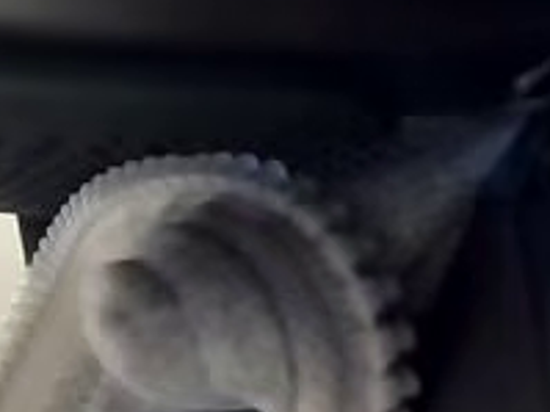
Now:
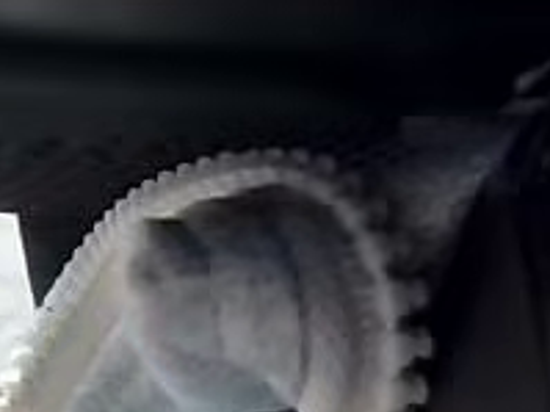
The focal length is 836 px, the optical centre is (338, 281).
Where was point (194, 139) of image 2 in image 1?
on the gripper
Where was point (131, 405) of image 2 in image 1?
moved
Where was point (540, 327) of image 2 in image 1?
on the gripper
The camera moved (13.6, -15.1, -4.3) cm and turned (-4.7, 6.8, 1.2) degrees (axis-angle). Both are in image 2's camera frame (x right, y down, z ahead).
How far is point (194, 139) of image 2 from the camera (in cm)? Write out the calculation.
In image 1: it moves with the camera, so can't triangulate
Estimated depth ≈ 6.8 cm
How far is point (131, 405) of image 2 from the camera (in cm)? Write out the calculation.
In image 1: it moved, so can't triangulate
Estimated depth ≈ 7.8 cm
